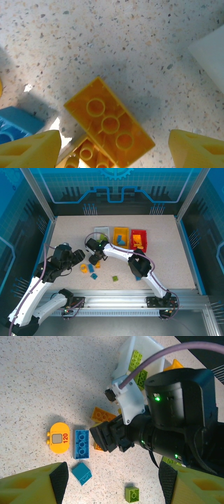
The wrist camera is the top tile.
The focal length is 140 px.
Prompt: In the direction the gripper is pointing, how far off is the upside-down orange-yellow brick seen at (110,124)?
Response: 0.8 cm

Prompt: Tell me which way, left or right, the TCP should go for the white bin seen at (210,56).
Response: Right

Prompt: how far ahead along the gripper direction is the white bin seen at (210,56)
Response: 1.2 cm

